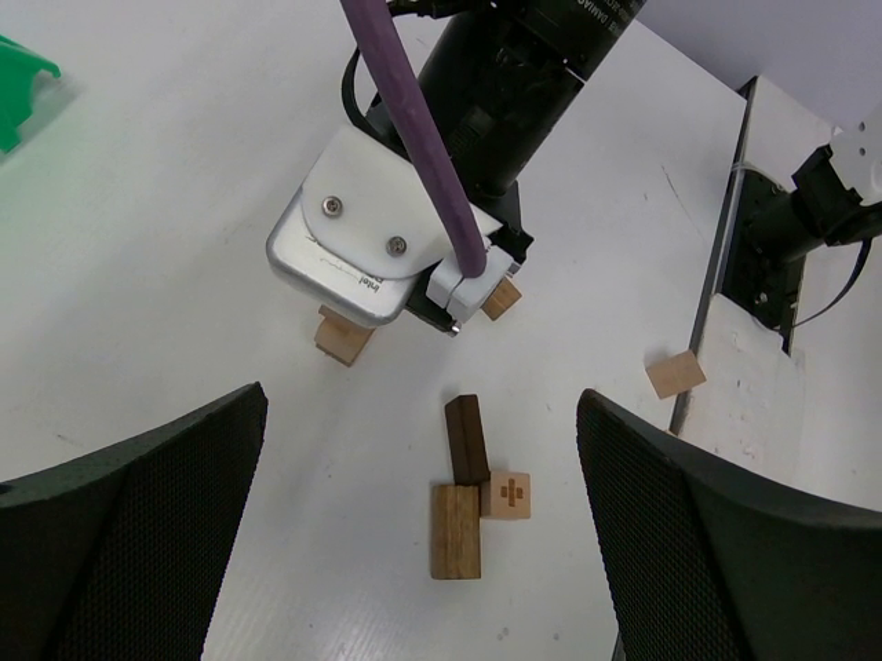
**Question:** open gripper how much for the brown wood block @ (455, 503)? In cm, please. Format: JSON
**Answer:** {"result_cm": 3.1}

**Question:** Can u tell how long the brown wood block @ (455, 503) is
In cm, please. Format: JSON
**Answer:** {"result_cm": 5.8}

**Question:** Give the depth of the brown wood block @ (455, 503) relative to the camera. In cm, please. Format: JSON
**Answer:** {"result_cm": 36.1}

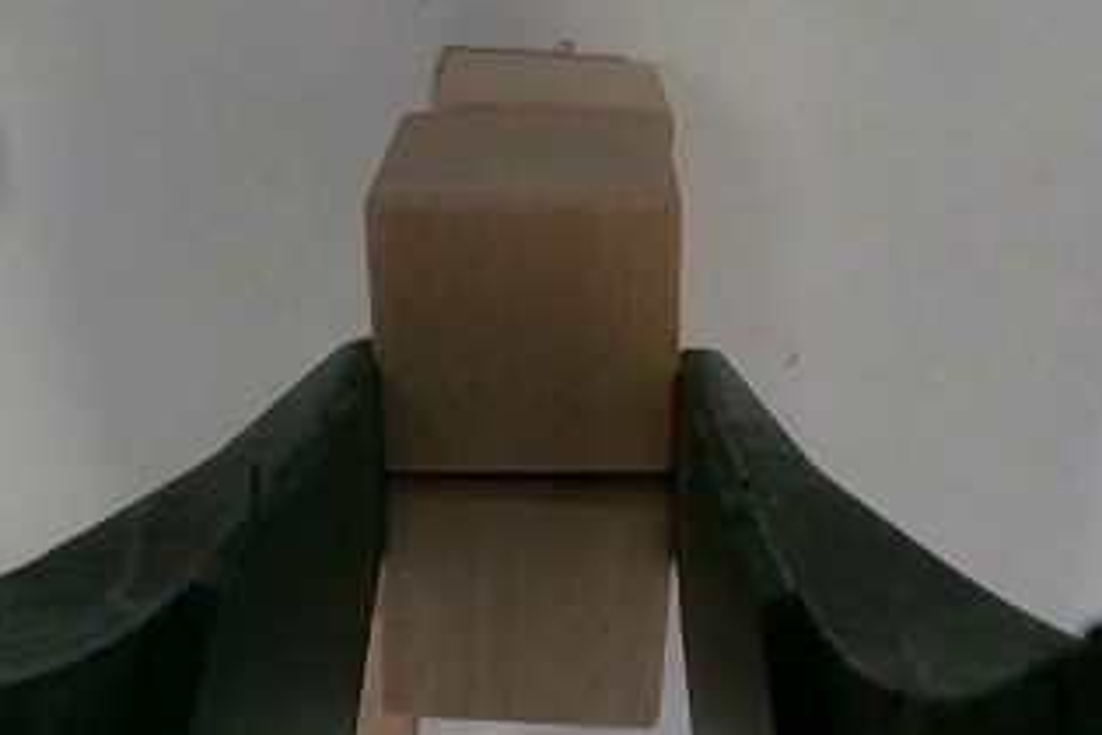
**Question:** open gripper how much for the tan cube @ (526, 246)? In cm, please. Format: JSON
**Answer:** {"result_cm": 2.9}

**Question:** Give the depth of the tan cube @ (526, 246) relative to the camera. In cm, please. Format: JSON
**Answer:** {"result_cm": 13.2}

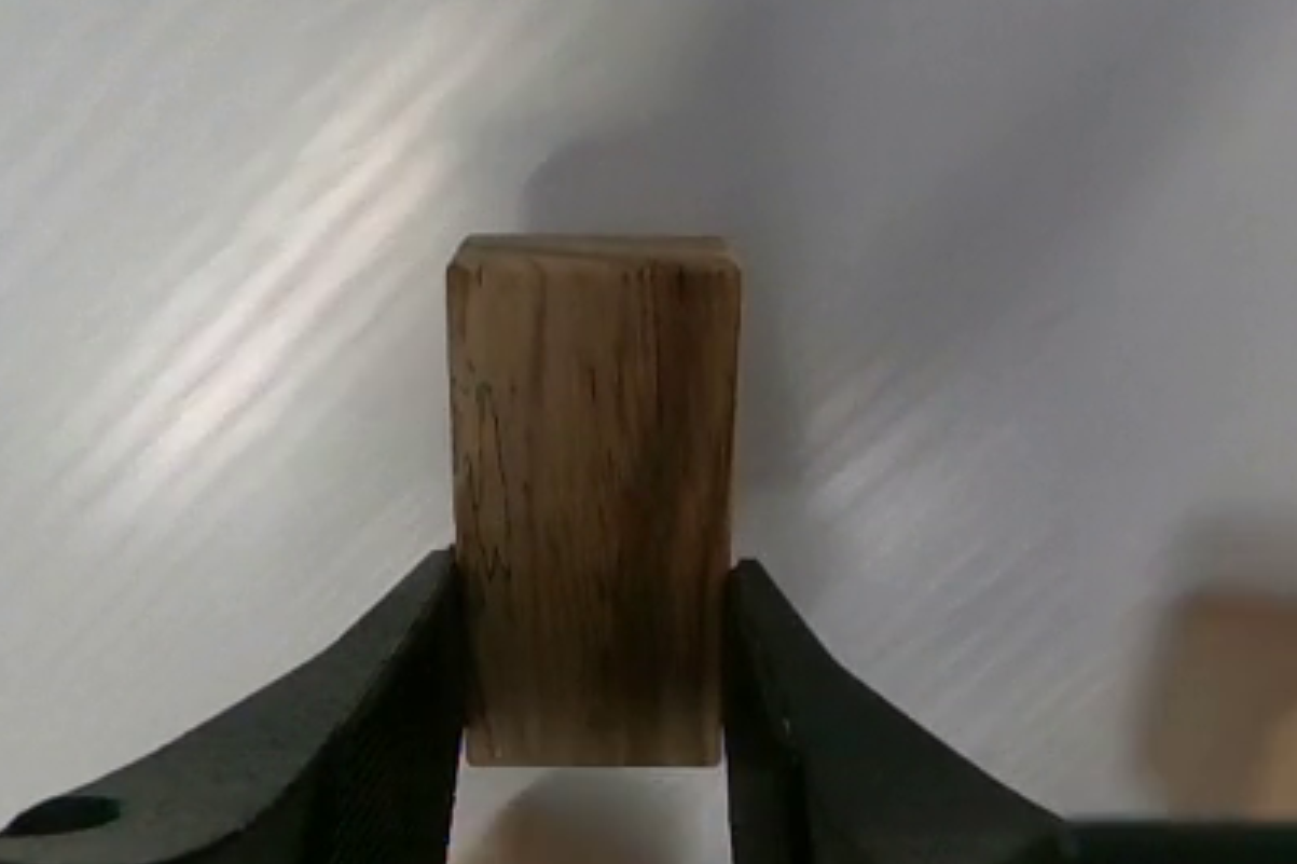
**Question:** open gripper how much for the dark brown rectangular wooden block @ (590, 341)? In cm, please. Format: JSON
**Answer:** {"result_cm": 2.9}

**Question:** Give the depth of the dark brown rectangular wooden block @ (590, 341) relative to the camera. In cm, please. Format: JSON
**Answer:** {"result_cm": 12.7}

